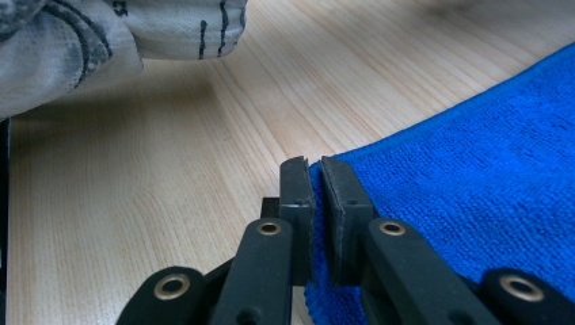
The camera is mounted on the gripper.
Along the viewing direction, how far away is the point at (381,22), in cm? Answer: Around 18.3 centimetres
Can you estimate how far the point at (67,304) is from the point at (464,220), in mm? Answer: Around 141 millimetres
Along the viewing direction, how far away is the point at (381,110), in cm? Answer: Around 14.4 centimetres
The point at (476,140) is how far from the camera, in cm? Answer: Around 11.0 centimetres
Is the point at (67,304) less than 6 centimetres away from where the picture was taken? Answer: No
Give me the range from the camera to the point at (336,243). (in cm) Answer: Around 7.5 centimetres
